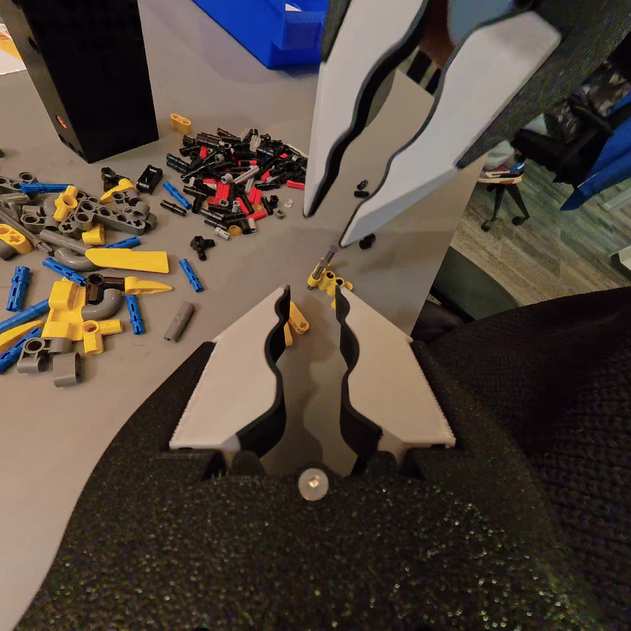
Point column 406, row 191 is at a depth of 12 cm.
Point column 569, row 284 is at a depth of 181 cm.
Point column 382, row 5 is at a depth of 9 cm.
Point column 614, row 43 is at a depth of 8 cm.
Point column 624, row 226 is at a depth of 269 cm.
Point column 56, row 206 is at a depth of 15 cm.
